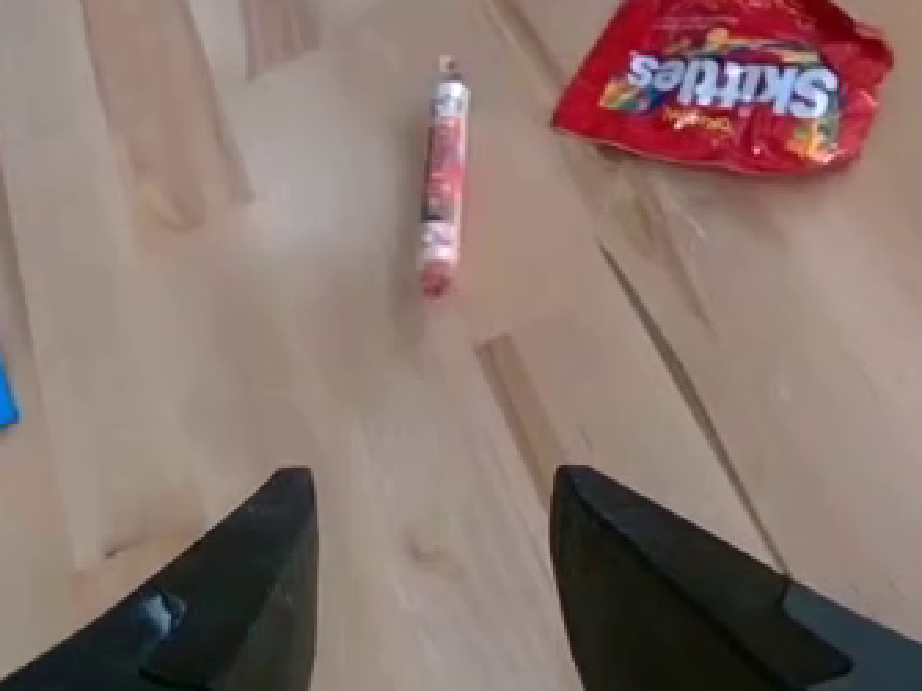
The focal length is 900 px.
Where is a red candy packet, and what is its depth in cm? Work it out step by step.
Position in the image: (727, 78)
Edges: (610, 24), (877, 103)
Size in the image = sqrt((877 - 610)^2 + (103 - 24)^2) = 278 px
True size ≈ 7.8 cm
Distance from the camera = focal length * true size / size in the image = 900 * 7.8 / 278 = 25.3 cm
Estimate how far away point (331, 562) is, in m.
0.238
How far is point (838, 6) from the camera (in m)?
0.244
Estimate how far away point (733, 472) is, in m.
0.217
